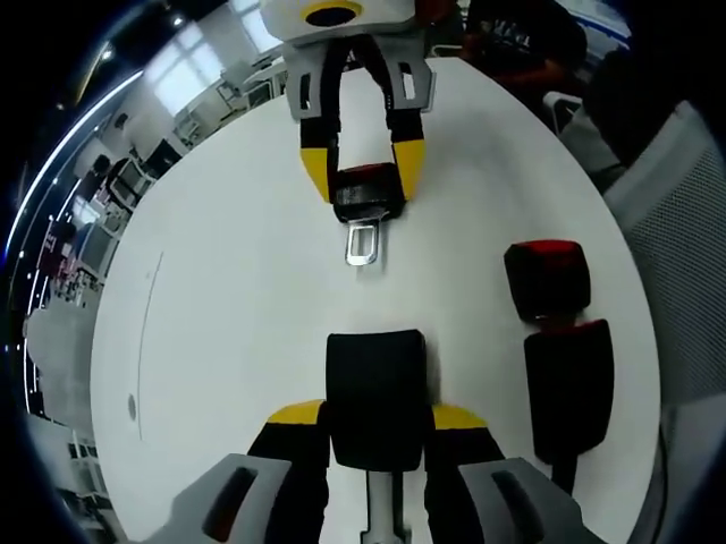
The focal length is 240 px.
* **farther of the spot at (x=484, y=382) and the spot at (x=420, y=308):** the spot at (x=420, y=308)
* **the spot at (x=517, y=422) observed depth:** 11 cm
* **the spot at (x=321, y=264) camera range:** 18 cm
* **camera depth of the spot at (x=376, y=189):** 16 cm
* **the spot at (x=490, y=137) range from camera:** 19 cm
